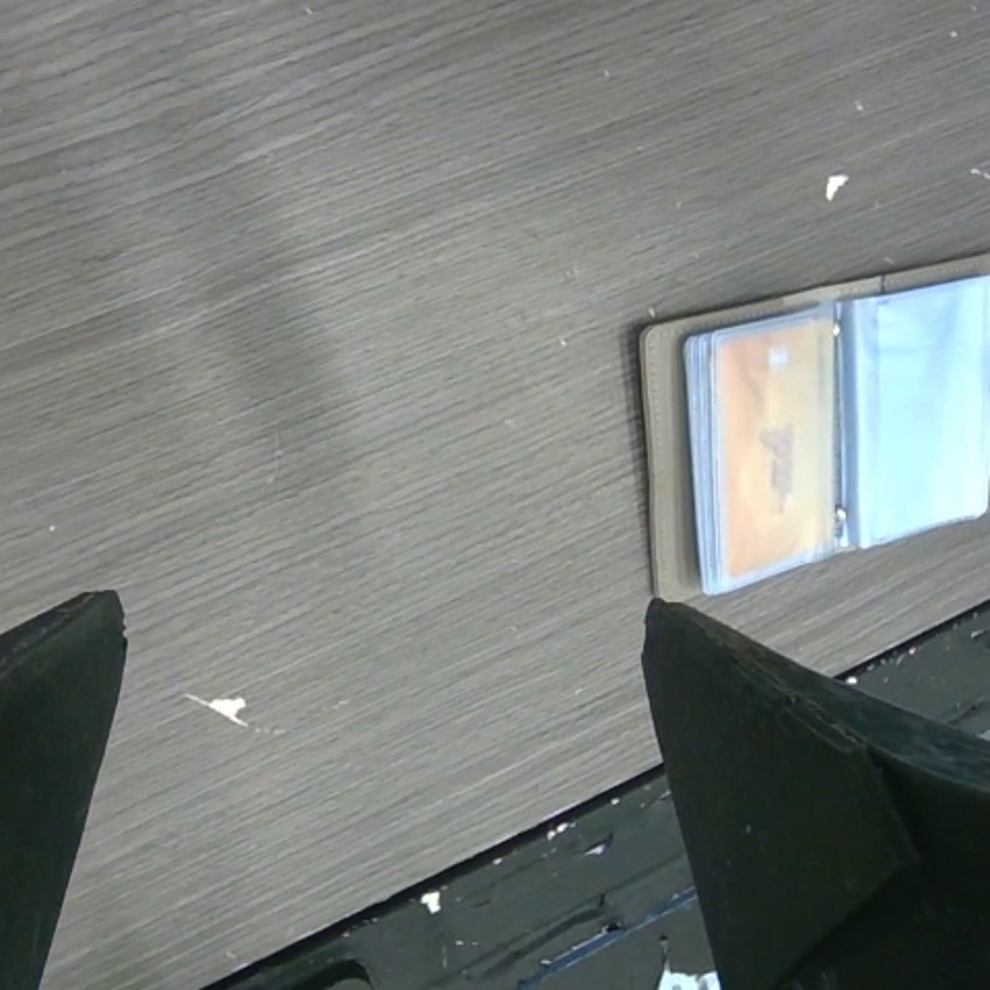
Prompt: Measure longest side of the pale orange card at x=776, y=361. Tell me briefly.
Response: Best guess, 3.4 inches.

